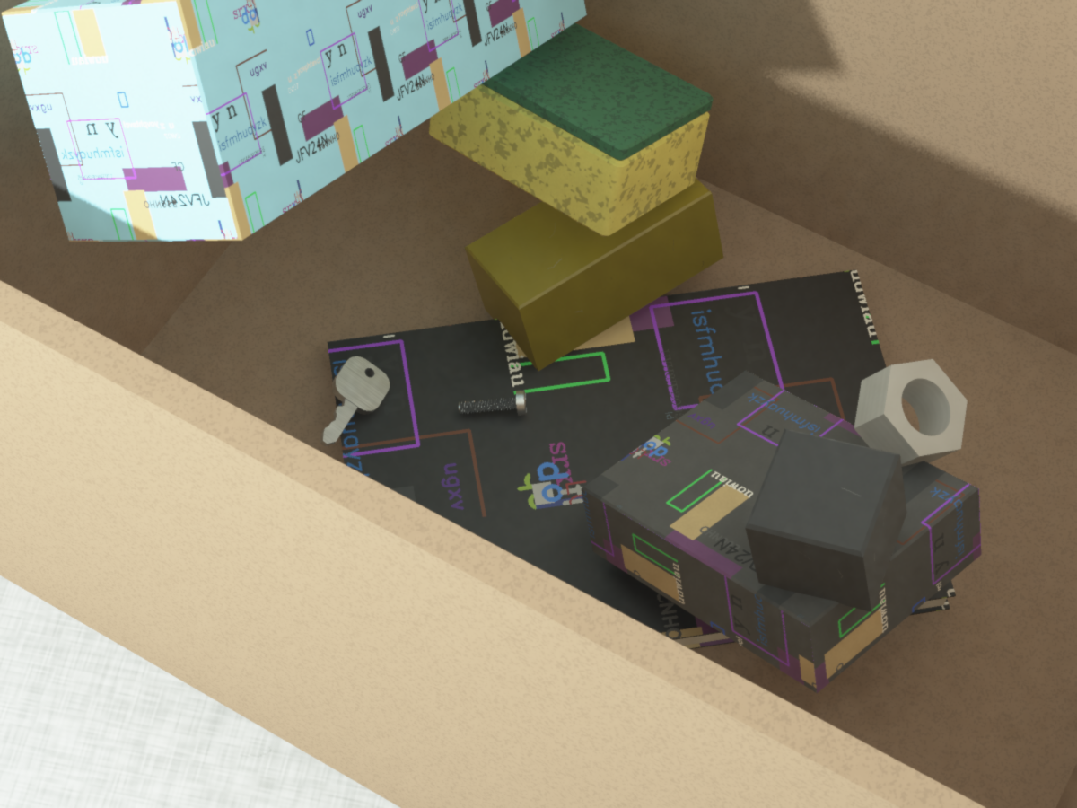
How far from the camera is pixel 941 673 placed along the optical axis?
0.714 meters

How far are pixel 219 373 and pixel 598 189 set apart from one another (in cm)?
17.1

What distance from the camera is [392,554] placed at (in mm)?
508

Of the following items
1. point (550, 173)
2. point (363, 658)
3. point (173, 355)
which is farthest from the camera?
point (173, 355)

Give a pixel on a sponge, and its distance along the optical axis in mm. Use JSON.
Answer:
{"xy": [583, 129], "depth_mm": 699}

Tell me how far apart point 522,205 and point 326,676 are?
26.5 centimetres

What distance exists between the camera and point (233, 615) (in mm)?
619

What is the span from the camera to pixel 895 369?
0.666m

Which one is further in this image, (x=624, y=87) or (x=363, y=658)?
(x=624, y=87)

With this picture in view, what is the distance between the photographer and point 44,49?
55.5 cm

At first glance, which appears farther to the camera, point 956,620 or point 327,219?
point 327,219

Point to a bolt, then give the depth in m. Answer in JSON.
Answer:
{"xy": [496, 405], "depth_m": 0.747}

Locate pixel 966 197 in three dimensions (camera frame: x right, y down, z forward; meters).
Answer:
(0.160, -0.077, 0.745)

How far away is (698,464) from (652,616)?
0.060 m

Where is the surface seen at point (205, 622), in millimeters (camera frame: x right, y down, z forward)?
(-107, 70, 640)

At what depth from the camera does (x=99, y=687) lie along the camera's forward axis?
0.710 m

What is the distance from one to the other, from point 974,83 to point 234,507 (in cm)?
31.3

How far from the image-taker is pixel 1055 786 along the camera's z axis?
2.275ft

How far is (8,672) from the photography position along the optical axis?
0.712m
